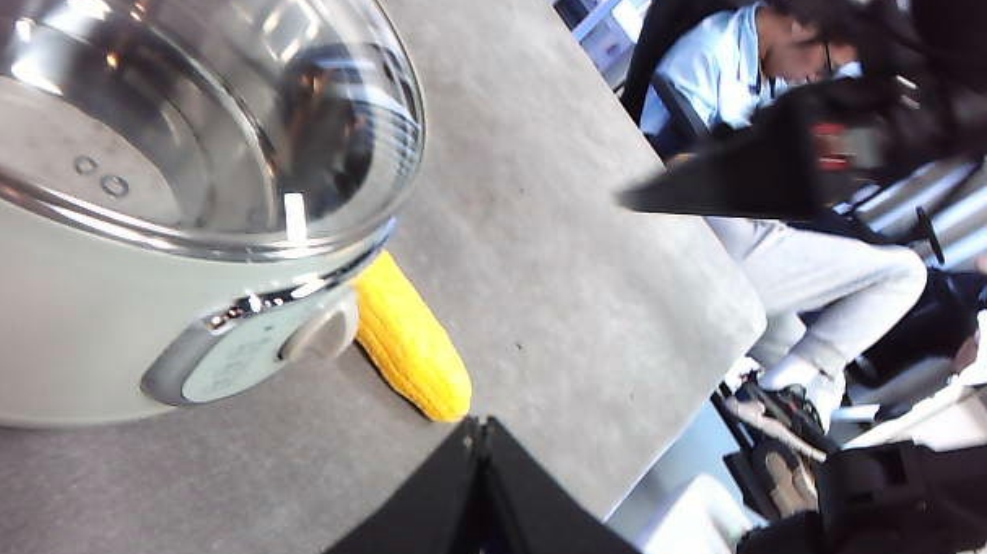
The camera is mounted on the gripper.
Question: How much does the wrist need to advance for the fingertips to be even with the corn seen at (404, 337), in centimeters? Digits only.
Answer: 26.5

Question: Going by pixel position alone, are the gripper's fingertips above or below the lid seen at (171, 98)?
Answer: Below.

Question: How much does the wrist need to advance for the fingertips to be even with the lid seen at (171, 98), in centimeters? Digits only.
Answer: 27.0

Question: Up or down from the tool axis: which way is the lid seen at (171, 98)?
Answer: up

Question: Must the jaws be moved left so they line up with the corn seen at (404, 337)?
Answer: Yep.

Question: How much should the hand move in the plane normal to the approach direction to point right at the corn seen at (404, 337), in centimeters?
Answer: 4.2 to the left; 9.7 down

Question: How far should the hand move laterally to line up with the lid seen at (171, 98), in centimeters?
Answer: 15.5 to the left

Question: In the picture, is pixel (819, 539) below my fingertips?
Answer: Yep.

